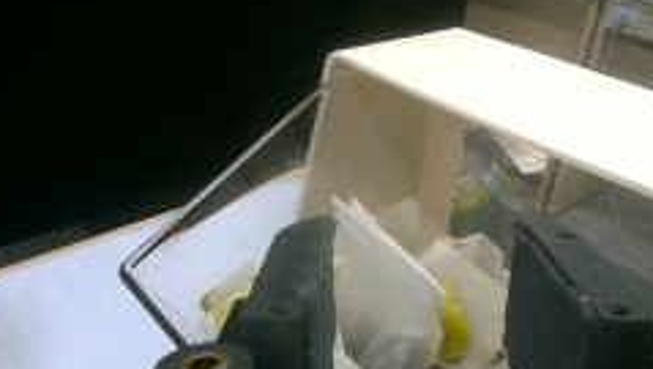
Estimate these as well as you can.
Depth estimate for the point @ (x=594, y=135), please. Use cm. 14.8 cm.
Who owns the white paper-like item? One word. Unknown
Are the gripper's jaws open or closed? Open
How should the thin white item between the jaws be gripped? Grip it gently by its upper edge so it doesn't crumple or tear.
